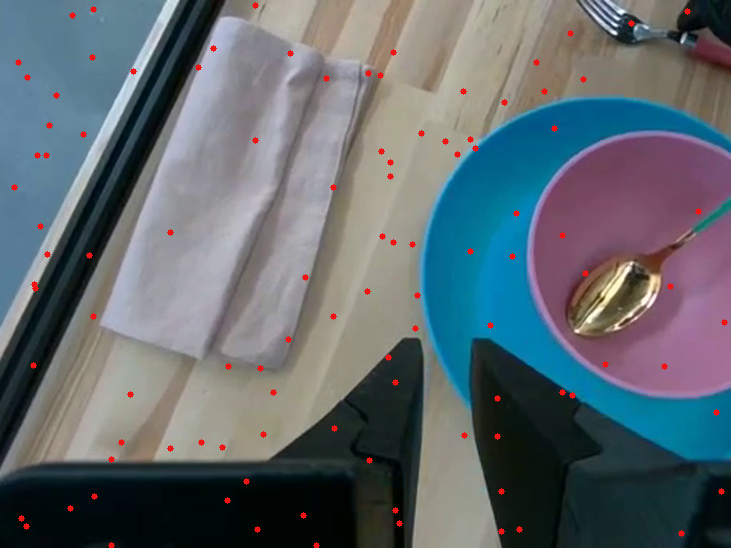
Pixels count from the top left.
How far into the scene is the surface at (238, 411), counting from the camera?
Approx. 346 mm
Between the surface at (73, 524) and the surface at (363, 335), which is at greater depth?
The surface at (363, 335)
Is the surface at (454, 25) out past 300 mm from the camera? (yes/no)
Yes
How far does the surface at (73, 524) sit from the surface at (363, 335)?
Approx. 313 mm
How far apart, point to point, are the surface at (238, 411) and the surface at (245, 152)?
Approx. 184 mm
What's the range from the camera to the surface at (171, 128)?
Approx. 377 mm
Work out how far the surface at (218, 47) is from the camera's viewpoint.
Approx. 364 mm
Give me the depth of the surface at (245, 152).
Approx. 368 mm
